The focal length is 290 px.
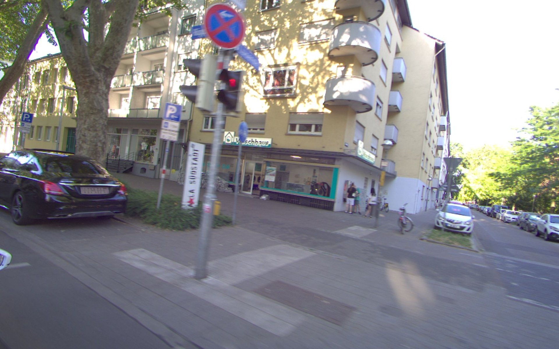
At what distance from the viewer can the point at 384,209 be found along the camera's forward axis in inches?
888

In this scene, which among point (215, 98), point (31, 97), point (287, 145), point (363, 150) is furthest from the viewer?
point (31, 97)

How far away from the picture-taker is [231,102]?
3.77m

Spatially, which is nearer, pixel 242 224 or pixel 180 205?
pixel 180 205

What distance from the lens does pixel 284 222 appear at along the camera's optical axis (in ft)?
33.6

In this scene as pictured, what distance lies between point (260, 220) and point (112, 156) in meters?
28.9

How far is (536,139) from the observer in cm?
3810

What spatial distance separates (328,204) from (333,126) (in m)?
4.31

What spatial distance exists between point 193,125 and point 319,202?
12092 mm

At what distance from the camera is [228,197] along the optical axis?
1684 cm

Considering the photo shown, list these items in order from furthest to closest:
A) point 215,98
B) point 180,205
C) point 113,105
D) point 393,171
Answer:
point 113,105 > point 393,171 > point 180,205 > point 215,98

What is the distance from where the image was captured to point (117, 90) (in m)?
28.3

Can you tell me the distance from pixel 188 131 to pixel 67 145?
2122cm

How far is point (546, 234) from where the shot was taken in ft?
59.8

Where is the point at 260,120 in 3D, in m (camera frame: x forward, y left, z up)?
(19.20, 1.35, 3.98)

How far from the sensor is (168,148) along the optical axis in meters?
24.4

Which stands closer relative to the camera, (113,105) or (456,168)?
(456,168)

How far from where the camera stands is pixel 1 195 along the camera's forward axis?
8.06 metres

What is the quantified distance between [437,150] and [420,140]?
1996cm

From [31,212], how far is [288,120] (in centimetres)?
1434

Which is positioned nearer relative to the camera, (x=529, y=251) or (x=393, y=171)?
(x=529, y=251)

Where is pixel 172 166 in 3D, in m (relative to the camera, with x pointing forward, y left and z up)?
(23.42, 8.84, 1.27)

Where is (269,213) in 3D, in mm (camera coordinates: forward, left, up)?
(12039, 471, -1280)
